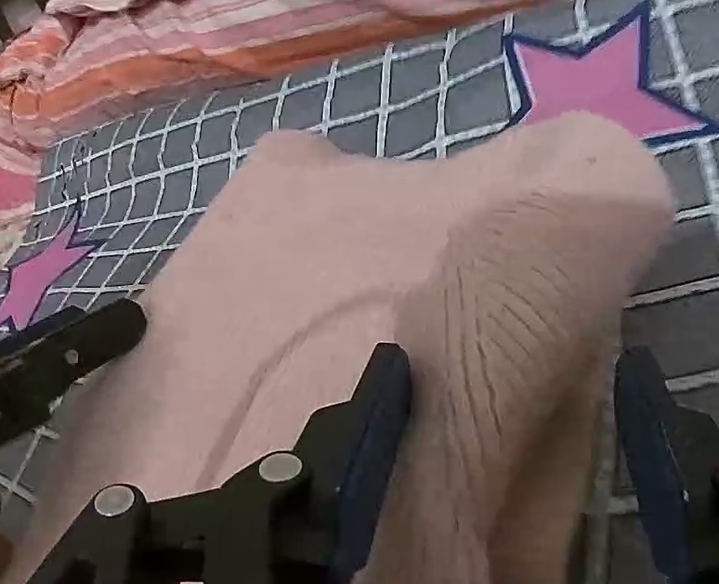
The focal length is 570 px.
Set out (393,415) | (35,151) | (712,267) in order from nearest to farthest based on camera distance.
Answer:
(393,415)
(712,267)
(35,151)

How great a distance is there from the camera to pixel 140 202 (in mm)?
453

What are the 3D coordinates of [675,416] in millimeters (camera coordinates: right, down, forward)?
(50, 22, 82)

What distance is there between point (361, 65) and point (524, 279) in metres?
0.272

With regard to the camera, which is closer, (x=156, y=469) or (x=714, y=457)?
(x=714, y=457)

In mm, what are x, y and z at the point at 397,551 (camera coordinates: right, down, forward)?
(5, 50, 103)

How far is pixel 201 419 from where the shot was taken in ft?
0.575

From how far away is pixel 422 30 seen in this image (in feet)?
1.124

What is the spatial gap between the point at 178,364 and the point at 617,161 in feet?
0.524

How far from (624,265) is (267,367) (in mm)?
107

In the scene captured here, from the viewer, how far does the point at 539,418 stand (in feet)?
0.372

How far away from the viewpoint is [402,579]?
0.099 m

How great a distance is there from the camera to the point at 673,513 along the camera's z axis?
0.225 feet

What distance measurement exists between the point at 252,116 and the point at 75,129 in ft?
1.051

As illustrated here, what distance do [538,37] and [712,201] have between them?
13.7cm

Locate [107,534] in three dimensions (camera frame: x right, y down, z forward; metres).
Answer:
(-0.039, 0.036, 0.074)

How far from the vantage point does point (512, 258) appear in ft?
0.411

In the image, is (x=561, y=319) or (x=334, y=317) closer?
(x=561, y=319)

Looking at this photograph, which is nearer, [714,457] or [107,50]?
[714,457]

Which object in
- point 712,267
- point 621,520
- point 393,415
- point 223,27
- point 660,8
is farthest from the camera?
point 223,27

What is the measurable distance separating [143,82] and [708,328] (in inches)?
20.76

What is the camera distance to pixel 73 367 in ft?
0.613

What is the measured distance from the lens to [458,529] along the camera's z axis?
0.333 ft
